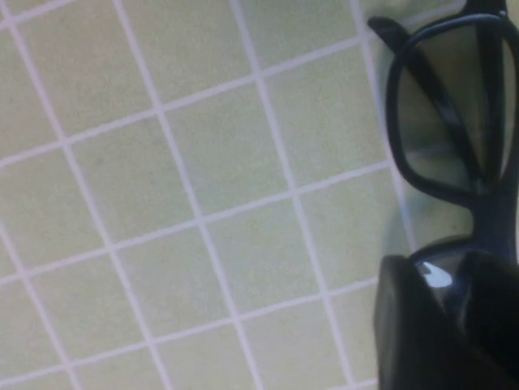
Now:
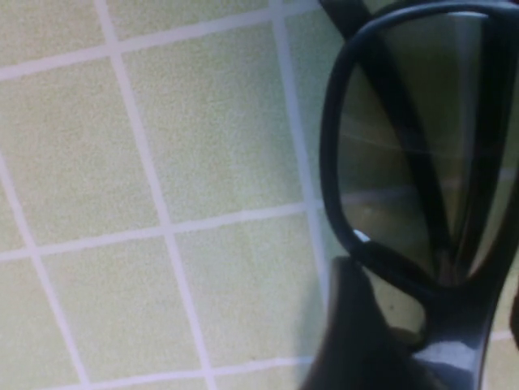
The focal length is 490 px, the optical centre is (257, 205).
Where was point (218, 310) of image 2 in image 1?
[331, 247]
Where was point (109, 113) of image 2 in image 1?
[253, 116]
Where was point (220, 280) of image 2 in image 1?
[332, 224]
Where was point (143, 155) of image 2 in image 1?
[277, 142]
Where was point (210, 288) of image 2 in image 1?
[325, 231]
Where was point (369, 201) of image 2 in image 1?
[431, 155]
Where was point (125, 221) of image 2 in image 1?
[264, 190]
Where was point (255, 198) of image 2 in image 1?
[354, 163]
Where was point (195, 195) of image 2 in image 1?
[312, 166]
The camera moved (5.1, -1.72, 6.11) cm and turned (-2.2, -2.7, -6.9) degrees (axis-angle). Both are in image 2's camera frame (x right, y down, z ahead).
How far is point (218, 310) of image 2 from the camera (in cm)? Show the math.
Same point in image 1: (331, 247)
Lens distortion: small
Without the rotation = (331, 247) rotated by (2.2, 2.7, 6.9) degrees = (350, 238)
Parallax in x = 350 − 218 = 132 px
Pixels from centre = 350 − 257 = 93 px
Depth = (focal length × move right − pixels from centre × move ahead) / parallax = (490 × 5.1 − 93 × 6.11) / 132 = (2499 − 568.23) / 132 = 1930.77 / 132 = 14.6 cm
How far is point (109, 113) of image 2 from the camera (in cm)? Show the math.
Same point in image 1: (253, 116)
Lens distortion: small
Without the rotation = (253, 116) rotated by (2.2, 2.7, 6.9) degrees = (288, 98)
Parallax in x = 288 − 109 = 179 px
Pixels from centre = 288 − 257 = 31 px
Depth = (focal length × move right − pixels from centre × move ahead) / parallax = (490 × 5.1 − 31 × 6.11) / 179 = (2499 − 189.41) / 179 = 2309.59 / 179 = 12.9 cm
